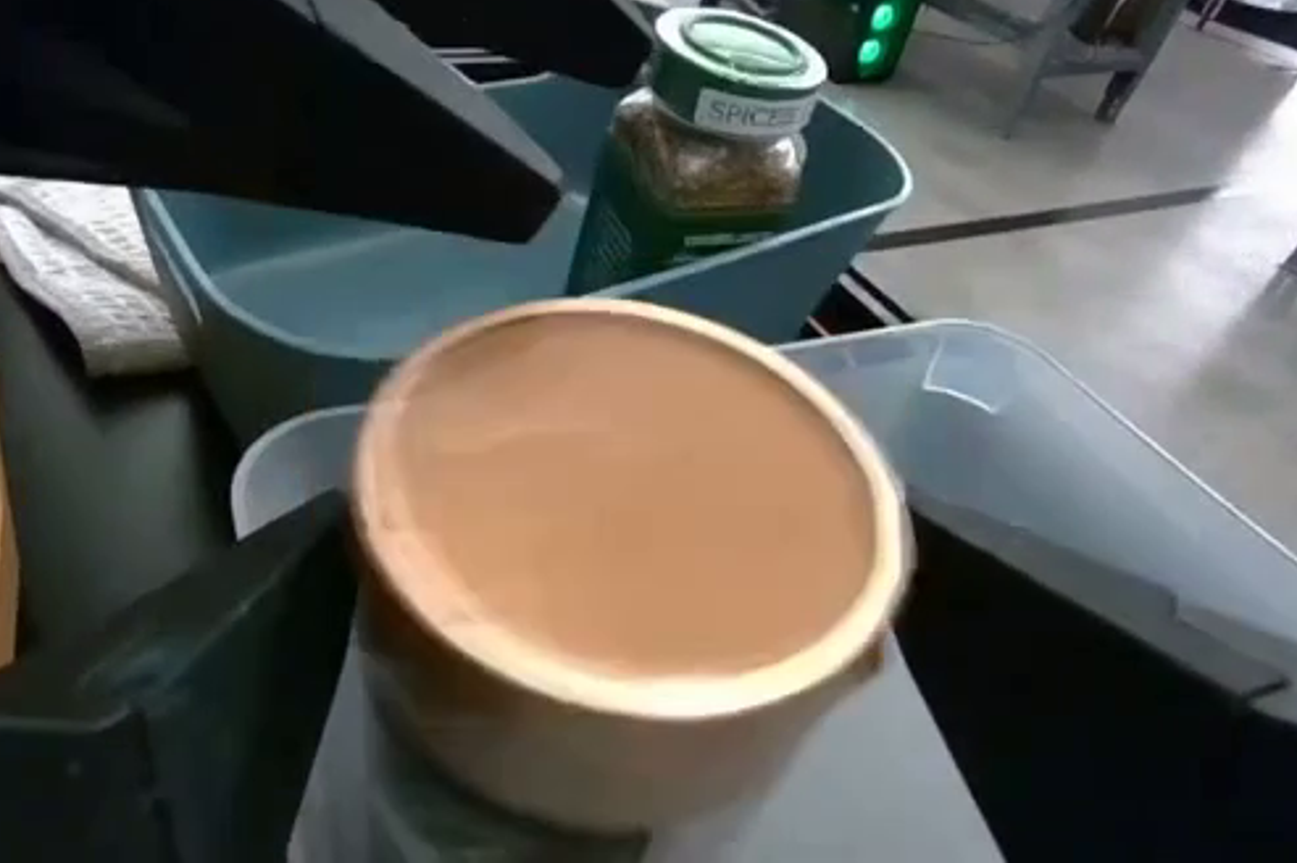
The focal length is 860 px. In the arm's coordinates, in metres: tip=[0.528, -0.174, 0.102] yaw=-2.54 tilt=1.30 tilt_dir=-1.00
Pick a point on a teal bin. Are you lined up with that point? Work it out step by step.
Teal bin: at (472, 272)
Going straight down, the gripper lands at: (611, 535)
Error right in the picture ≈ -0.024 m
Error up in the picture ≈ 0.200 m
Picture right, in the arm's axes = (cos(yaw), sin(yaw)) = (cos(-2.54), sin(-2.54)) = (-0.824, -0.566)
Picture up, in the arm's axes = (-sin(yaw), cos(yaw)) = (0.566, -0.824)
Move = error right * picture right + error up * picture up = -0.024 * (-0.824, -0.566) + 0.200 * (0.566, -0.824) = (0.133, -0.151) m
Goal = tip + move = (0.528, -0.174) + (0.133, -0.151) = (0.661, -0.325) m
Length of the move = sqrt(0.133^2 + (-0.151)^2) = 0.201 m
Lined up (within 0.02 m)? 0.201 >= 0.02, so no
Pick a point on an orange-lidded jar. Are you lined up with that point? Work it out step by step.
Orange-lidded jar: at (624, 561)
Going straight down, the gripper lands at: (611, 535)
Error right in the picture ≈ -0.002 m
Error up in the picture ≈ -0.018 m
Picture right, in the arm's axes = (cos(yaw), sin(yaw)) = (cos(-2.54), sin(-2.54)) = (-0.824, -0.566)
Picture up, in the arm's axes = (-sin(yaw), cos(yaw)) = (0.566, -0.824)
Move = error right * picture right + error up * picture up = -0.002 * (-0.824, -0.566) + (-0.018) * (0.566, -0.824) = (-0.009, 0.016) m
Goal = tip + move = (0.528, -0.174) + (-0.009, 0.016) = (0.519, -0.158) m
Length of the move = sqrt((-0.009)^2 + 0.016^2) = 0.018 m
Lined up (within 0.02 m)? 0.018 < 0.02, so yes
